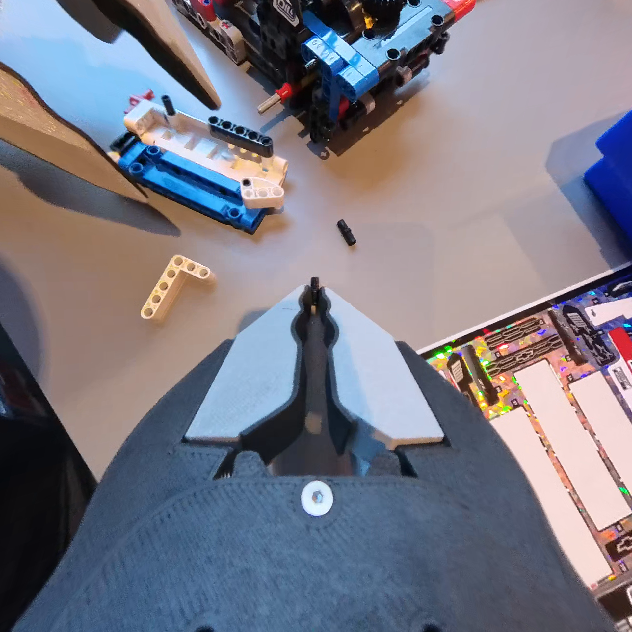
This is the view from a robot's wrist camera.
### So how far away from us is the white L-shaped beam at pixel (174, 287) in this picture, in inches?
5.9in

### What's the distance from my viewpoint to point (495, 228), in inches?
6.5in

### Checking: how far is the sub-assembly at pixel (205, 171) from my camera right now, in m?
0.157m

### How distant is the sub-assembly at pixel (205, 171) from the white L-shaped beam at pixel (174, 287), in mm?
71mm

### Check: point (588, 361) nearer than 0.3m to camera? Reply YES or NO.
YES

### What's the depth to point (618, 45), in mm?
194mm

